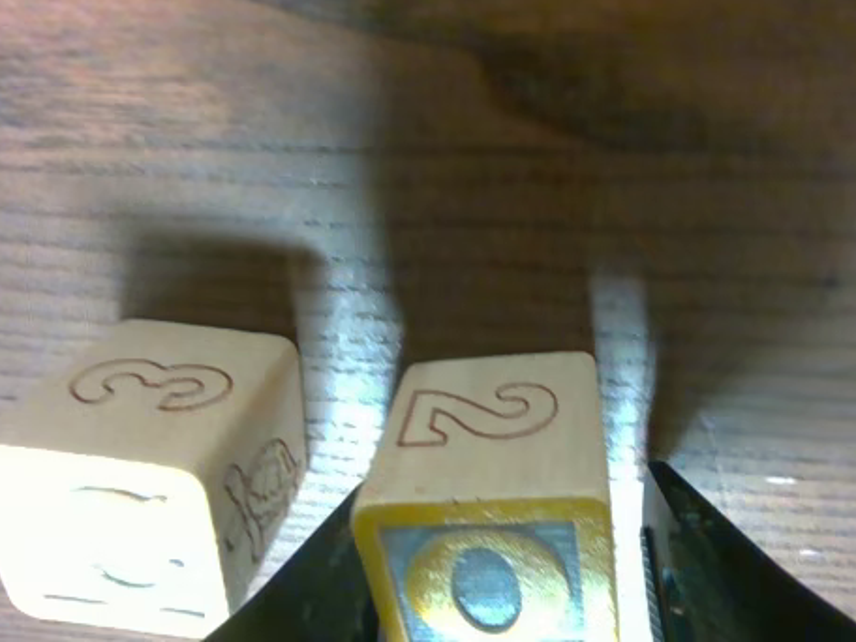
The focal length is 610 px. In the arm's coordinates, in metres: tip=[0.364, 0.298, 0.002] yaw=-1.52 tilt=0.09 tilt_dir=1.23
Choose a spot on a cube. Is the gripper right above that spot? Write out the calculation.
Cube: at (132, 473)
Spot straight below the gripper: (503, 483)
Gap right in the image ≈ -0.039 m
Gap up in the image ≈ 0.024 m
Image right, in the arm's axes = (cos(yaw), sin(yaw)) = (cos(-1.52), sin(-1.52)) = (0.051, -0.999)
Image up, in the arm's axes = (-sin(yaw), cos(yaw)) = (0.999, 0.051)
Move = gap right × image right + gap up × image up = -0.039 × (0.051, -0.999) + 0.024 × (0.999, 0.051) = (0.022, 0.040) m
Goal = tip + move = (0.364, 0.298) + (0.022, 0.040) = (0.386, 0.338) m
Distance to move = √(0.022² + 0.040²) = 0.046 m
Lined up (within 0.02 m)? 0.046 ≥ 0.02, so no
